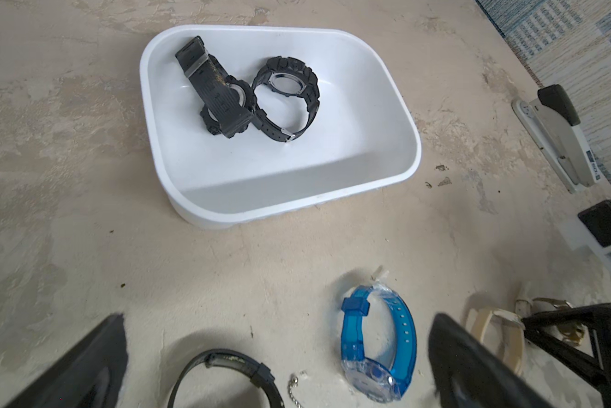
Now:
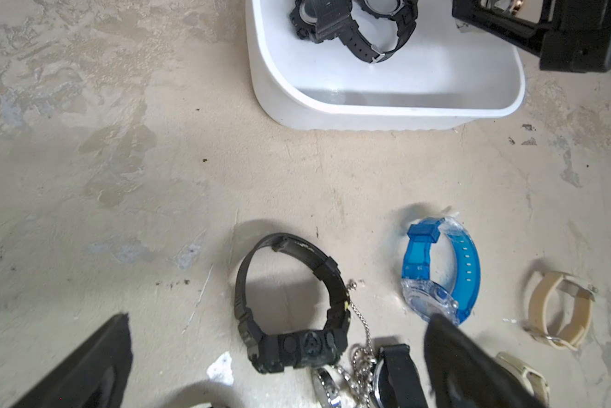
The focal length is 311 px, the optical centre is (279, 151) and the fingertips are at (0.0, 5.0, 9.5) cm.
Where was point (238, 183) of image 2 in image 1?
[162, 301]
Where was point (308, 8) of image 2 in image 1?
[212, 111]
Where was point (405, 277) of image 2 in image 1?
[344, 357]
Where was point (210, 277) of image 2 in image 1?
out of view
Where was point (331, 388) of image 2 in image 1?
out of view
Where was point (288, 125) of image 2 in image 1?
[208, 227]
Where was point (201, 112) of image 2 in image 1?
[116, 232]
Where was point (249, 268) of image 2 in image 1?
[177, 398]
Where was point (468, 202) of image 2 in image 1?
[397, 257]
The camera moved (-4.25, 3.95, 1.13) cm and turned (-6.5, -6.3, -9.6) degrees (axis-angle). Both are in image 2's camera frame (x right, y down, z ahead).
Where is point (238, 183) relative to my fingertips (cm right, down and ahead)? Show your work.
Same point in image 1: (162, 301)
Lens distortion: small, but non-square pixels can throw off triangulation
Estimated depth: about 23.2 cm
Right of the camera: about -3.0 cm
Down from the camera: about 2.2 cm
Offset = (right, down, depth) - fingertips = (-3.0, 2.2, 23.2) - (0.0, 5.0, 9.5) = (-3.0, -2.8, 13.7) cm
If I closed now, would that point be between the fingertips? no
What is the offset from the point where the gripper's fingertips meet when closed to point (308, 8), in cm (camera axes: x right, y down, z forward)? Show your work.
Same point in image 1: (212, 111)
Lens distortion: small, but non-square pixels can throw off triangulation
Estimated depth: about 24.1 cm
Right of the camera: about 2.3 cm
Down from the camera: about -10.4 cm
Offset = (right, down, depth) - fingertips = (2.3, -10.4, 24.1) - (0.0, 5.0, 9.5) = (2.3, -15.4, 14.6) cm
If I closed now, would that point be between the fingertips? no
